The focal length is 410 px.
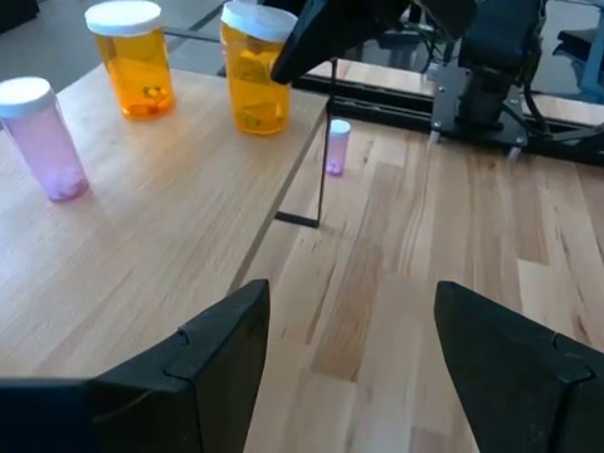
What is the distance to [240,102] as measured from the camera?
0.890ft

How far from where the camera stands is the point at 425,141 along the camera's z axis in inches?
21.41

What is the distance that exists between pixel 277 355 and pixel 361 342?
0.070 m

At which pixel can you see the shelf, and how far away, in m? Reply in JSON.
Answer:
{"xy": [146, 239], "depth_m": 0.215}

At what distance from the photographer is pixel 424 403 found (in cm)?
30.1

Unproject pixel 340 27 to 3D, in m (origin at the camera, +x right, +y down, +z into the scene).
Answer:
(0.023, -0.118, 0.240)

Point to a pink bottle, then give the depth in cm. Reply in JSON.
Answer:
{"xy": [39, 136], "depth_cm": 20.7}

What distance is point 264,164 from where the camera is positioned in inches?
10.32

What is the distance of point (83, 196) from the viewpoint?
9.32 inches

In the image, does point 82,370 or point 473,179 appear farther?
point 473,179

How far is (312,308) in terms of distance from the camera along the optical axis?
0.358 meters

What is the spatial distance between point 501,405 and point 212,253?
0.527 ft

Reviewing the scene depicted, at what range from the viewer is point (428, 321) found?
1.149 ft

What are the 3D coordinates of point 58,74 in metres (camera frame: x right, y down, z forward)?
(-1.378, -0.860, 2.375)

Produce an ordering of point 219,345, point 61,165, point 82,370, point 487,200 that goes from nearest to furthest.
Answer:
point 219,345 → point 82,370 → point 61,165 → point 487,200

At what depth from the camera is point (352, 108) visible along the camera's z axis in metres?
0.574

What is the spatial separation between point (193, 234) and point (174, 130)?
0.334 feet

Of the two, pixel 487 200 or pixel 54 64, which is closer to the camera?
pixel 487 200

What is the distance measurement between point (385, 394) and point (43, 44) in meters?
3.162
